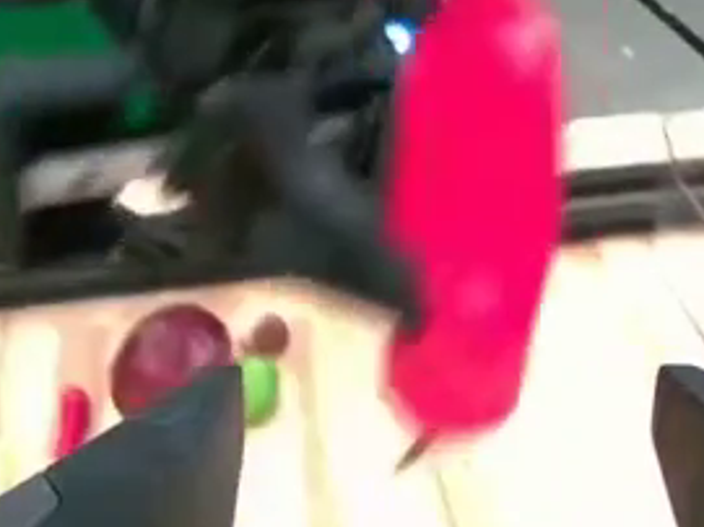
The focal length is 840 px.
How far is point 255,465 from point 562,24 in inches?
115.59

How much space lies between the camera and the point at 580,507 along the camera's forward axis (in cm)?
43.7

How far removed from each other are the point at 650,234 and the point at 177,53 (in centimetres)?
48.0

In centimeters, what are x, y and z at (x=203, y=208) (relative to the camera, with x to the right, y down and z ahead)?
(-4.0, -1.5, 23.1)

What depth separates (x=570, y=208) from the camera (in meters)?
0.643

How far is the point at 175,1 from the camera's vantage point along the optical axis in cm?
25.5

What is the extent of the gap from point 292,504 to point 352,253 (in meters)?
0.278

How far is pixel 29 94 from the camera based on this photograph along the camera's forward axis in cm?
20.7

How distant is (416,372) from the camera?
204mm

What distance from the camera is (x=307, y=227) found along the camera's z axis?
8.33 inches

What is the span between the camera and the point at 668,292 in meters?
0.577

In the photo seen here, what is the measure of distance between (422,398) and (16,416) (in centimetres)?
37.7

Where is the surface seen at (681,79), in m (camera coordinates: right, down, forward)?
(1.081, -0.604, 2.702)

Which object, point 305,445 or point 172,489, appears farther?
point 305,445

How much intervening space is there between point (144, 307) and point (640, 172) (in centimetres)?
39.6

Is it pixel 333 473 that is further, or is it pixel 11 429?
pixel 11 429

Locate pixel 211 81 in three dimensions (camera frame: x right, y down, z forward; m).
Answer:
(-0.038, -0.050, 0.231)

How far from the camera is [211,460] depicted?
0.292ft

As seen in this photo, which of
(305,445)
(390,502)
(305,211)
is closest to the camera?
(305,211)

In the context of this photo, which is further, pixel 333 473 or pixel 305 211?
pixel 333 473

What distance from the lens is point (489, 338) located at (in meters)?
0.189

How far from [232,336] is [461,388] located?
14.74 inches

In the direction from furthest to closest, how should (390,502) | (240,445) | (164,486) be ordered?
(390,502) → (240,445) → (164,486)
